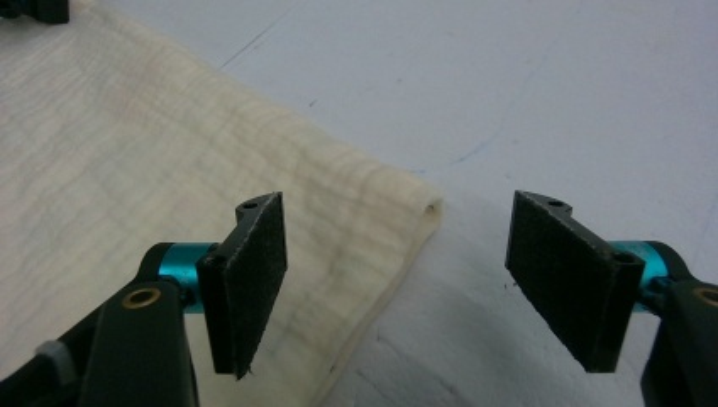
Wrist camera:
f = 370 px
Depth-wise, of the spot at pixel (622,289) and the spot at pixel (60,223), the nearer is the spot at pixel (622,289).
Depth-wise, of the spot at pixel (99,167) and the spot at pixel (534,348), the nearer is the spot at pixel (534,348).
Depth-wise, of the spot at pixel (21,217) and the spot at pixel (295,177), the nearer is the spot at pixel (295,177).
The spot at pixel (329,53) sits 18.1 centimeters from the camera.
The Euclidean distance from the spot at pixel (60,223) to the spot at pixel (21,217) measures 2.0 centimeters.
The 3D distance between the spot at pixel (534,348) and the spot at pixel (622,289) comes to 4.9 centimeters.
